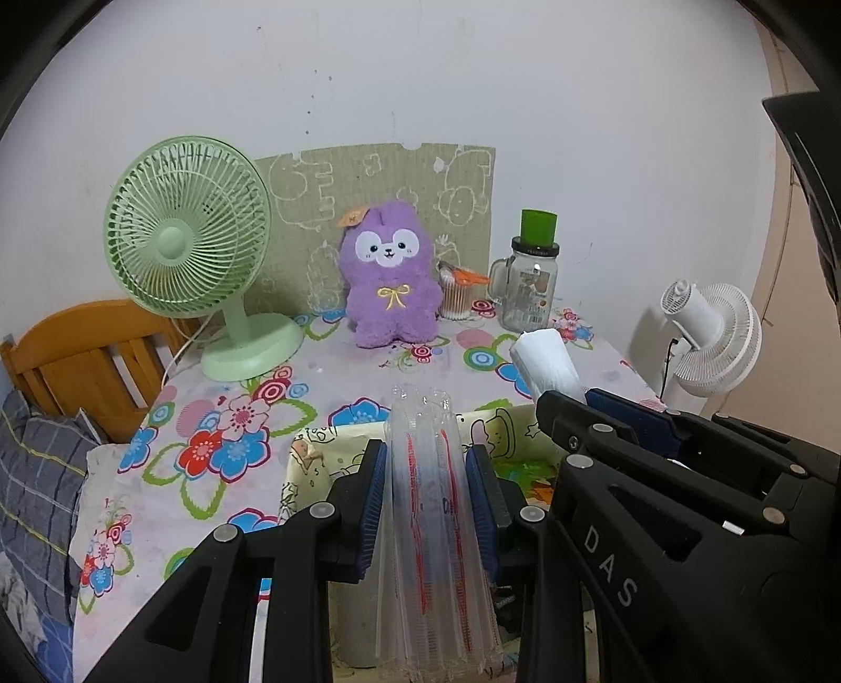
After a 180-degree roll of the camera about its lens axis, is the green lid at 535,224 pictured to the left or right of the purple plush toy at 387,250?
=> left
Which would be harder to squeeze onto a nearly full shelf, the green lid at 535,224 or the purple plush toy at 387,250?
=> the purple plush toy
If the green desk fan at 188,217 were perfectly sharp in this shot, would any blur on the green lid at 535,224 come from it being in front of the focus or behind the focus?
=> behind the focus
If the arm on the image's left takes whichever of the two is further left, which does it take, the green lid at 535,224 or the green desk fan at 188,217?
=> the green desk fan
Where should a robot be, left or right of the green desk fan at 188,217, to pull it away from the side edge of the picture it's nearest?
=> right
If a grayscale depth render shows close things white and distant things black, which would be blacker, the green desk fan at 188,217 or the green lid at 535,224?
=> the green lid
